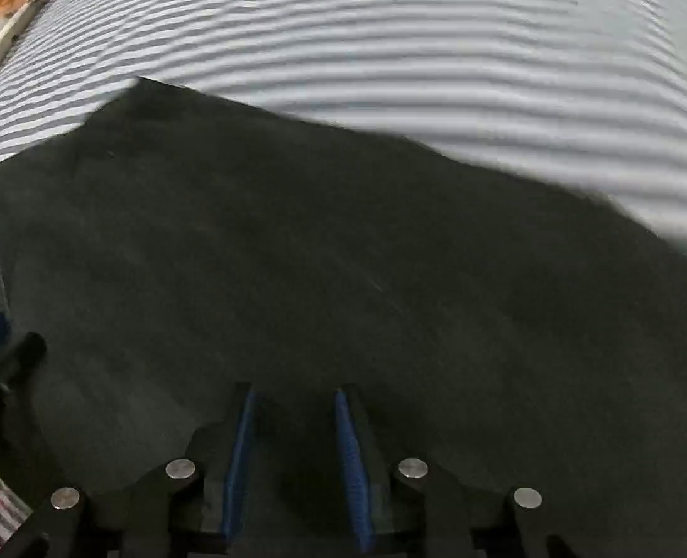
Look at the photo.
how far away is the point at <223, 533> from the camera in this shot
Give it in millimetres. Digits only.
57
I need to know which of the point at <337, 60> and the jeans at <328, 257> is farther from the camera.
point at <337, 60>
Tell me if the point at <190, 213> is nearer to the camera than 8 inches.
Yep.
